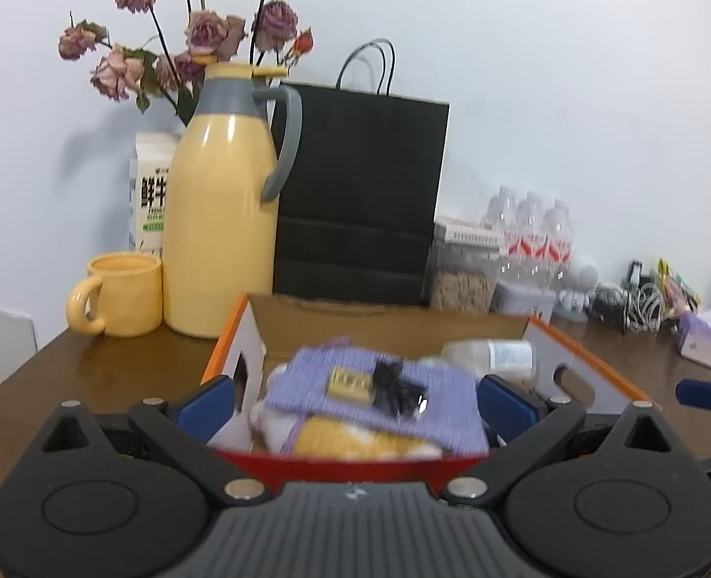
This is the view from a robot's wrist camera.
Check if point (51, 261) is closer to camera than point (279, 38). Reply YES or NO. NO
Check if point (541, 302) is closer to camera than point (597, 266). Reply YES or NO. YES
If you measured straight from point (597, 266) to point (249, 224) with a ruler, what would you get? 73.5 cm
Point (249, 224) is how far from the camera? 39.8 cm
